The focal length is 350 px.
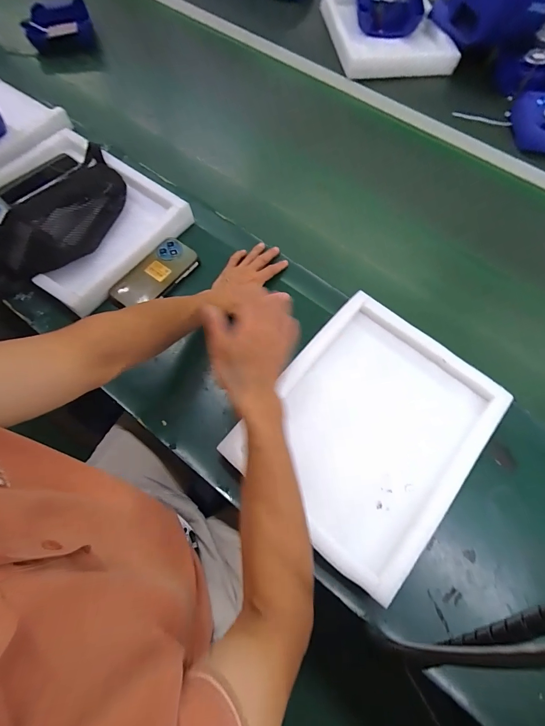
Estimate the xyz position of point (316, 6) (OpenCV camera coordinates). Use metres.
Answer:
(0.132, -1.070, 1.043)

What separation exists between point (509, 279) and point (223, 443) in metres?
0.650

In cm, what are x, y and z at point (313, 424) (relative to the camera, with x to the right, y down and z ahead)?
(6.2, 9.2, 52.1)

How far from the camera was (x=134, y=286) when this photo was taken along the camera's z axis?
0.616 m

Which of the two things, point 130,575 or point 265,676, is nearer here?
point 265,676

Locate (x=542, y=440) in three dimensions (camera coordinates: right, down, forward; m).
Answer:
(0.437, 0.126, 0.562)

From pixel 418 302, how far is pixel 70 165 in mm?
804

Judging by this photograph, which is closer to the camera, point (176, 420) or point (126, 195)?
point (176, 420)

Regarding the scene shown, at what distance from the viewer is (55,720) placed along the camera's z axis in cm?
17.1

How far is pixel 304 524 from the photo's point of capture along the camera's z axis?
0.333 metres

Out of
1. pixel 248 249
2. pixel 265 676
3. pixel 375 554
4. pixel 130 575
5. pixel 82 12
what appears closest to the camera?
pixel 265 676

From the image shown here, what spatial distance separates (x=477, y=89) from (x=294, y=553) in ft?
3.721

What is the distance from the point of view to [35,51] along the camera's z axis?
0.936m

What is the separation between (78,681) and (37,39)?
4.658 ft

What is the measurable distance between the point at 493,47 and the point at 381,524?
1.179 meters

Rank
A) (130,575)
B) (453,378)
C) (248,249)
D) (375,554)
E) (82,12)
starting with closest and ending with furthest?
(130,575)
(375,554)
(453,378)
(248,249)
(82,12)

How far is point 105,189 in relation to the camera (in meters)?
0.683

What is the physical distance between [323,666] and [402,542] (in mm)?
844

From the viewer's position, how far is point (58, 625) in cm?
20.5

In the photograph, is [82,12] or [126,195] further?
[82,12]

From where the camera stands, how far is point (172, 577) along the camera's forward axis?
0.391 metres

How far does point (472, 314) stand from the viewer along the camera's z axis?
75.1 centimetres

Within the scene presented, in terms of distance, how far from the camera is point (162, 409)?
0.550 meters
